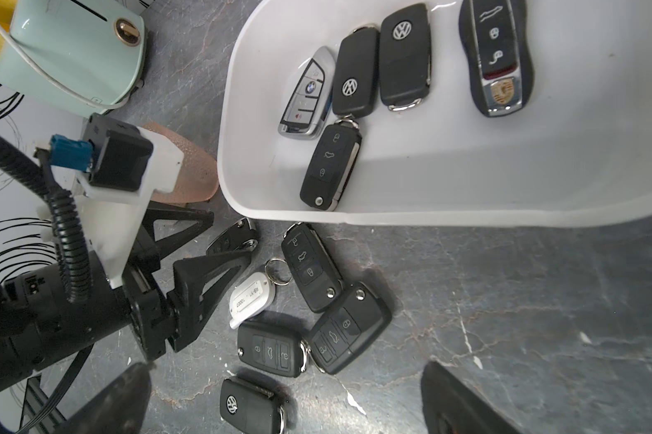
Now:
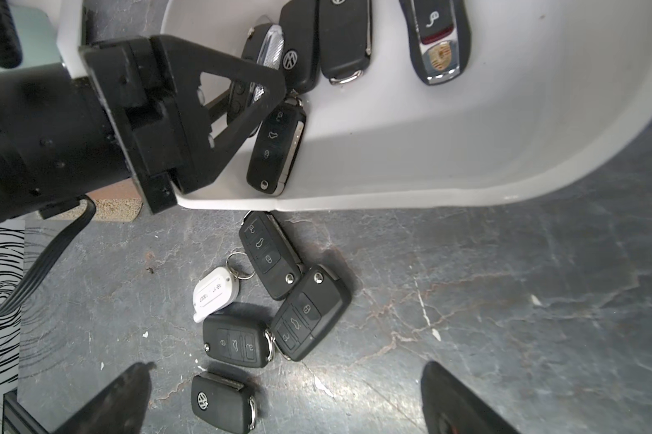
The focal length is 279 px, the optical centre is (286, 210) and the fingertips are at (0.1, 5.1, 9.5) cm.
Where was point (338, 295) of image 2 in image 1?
[379, 313]
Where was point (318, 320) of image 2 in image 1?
[357, 336]
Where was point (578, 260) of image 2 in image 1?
[631, 302]
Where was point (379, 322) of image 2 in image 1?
[418, 344]
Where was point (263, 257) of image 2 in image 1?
[304, 270]
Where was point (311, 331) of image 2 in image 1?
[350, 346]
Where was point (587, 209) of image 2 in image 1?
[642, 253]
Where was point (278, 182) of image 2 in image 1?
[333, 199]
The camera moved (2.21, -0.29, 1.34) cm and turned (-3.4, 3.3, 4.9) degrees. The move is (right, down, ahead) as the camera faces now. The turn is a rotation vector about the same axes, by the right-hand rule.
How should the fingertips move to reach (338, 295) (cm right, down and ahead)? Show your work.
Same point in image 1: (379, 313)
Lens distortion: small
Corrected for the turn = (379, 313) rotated by (3.4, -3.3, -4.9) degrees = (367, 286)
Shift in x = 367 - 338 = 29 px
Pixels from centre = 367 - 286 = 81 px
Depth = (focal length × move right - pixels from centre × move ahead) / shift = (279 × 2.21 - 81 × 1.34) / 29 = (616.59 - 108.54) / 29 = 508.05 / 29 = 17.5 cm
Right of the camera ≈ 3.3 cm
Down from the camera ≈ 5.0 cm
From the fingertips = (right, down, depth) - fingertips = (3.3, 5.0, 17.5) - (0.1, 5.1, 9.5) = (3.2, -0.1, 8.0) cm
Between the fingers? no
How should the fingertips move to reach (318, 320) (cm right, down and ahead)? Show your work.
Same point in image 1: (357, 336)
Lens distortion: small
Corrected for the turn = (357, 336) rotated by (3.4, -3.3, -4.9) degrees = (348, 309)
Shift in x = 348 - 318 = 30 px
Pixels from centre = 348 - 286 = 62 px
Depth = (focal length × move right - pixels from centre × move ahead) / shift = (279 × 2.21 - 62 × 1.34) / 30 = (616.59 - 83.08) / 30 = 533.51 / 30 = 17.8 cm
Right of the camera ≈ 2.0 cm
Down from the camera ≈ 6.6 cm
From the fingertips = (right, down, depth) - fingertips = (2.0, 6.6, 17.8) - (0.1, 5.1, 9.5) = (1.9, 1.5, 8.3) cm
Between the fingers? no
